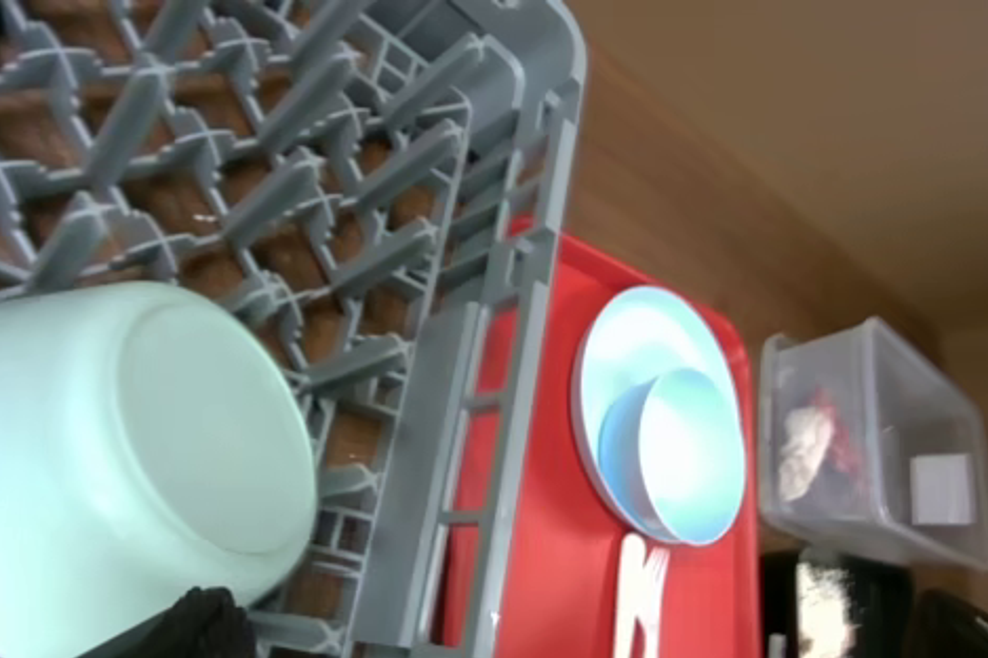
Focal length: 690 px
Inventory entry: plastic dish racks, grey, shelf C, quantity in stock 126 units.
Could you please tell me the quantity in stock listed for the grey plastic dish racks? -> 126 units
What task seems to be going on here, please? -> Handling dishes at a drying rack
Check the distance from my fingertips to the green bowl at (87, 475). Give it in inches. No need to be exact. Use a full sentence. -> The gap between the jaw tips and the green bowl at (87, 475) is about 5 in.
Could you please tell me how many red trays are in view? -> There is one red tray.
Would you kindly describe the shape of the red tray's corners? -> The red tray's corners are rounded.
